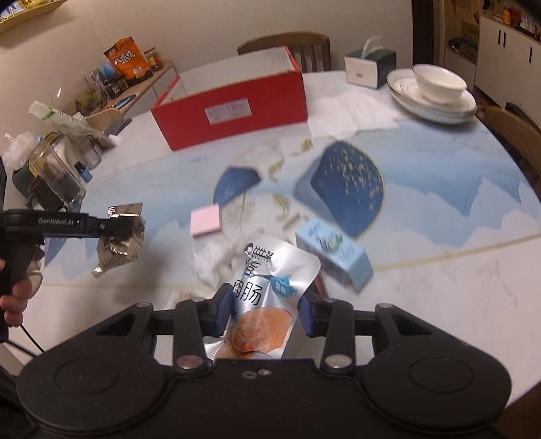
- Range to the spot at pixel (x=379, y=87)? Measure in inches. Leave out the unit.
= 19.0
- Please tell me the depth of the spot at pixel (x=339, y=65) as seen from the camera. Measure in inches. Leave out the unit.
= 42.4
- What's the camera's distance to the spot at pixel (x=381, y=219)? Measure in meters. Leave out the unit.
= 0.286
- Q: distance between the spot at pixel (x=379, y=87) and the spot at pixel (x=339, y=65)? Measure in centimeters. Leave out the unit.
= 80.6
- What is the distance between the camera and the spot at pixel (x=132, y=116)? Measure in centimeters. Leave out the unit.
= 76.8
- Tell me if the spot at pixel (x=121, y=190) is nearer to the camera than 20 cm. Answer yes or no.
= no
